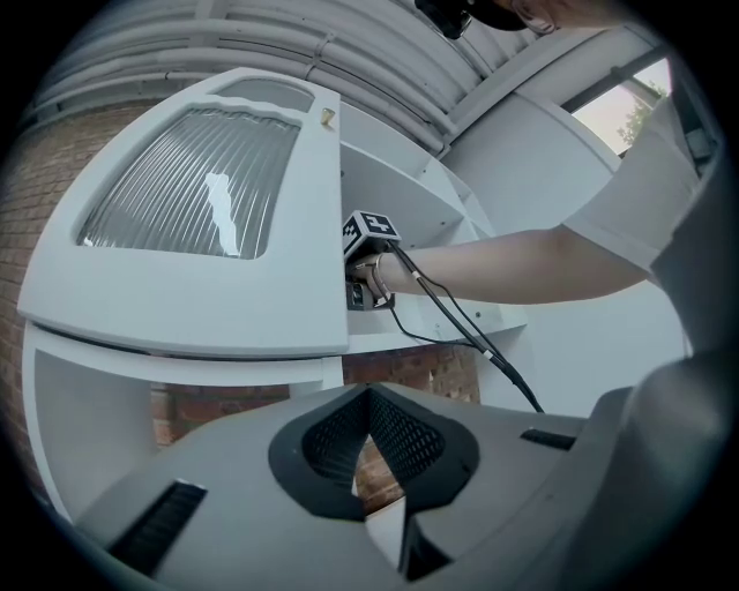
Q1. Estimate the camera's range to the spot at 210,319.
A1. 78 mm

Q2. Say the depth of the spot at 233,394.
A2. 284 mm

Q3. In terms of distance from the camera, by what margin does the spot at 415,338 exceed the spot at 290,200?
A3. 46 mm

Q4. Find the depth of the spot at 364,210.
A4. 396 mm

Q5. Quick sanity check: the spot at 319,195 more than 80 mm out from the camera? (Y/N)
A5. Y

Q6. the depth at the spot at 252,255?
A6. 103 mm

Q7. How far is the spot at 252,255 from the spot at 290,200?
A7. 63 mm

